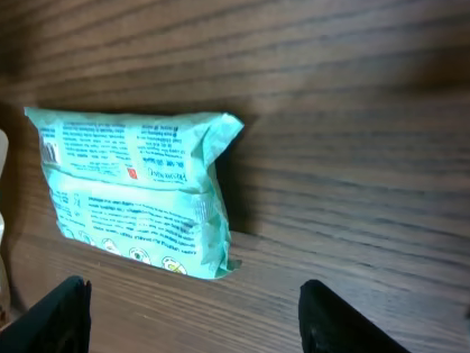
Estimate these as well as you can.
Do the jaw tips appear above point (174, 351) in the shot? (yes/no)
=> yes
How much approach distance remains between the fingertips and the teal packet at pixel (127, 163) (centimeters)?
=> around 6.7 cm
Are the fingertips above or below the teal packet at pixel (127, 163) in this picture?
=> below
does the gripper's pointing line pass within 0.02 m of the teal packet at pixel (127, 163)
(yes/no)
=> no
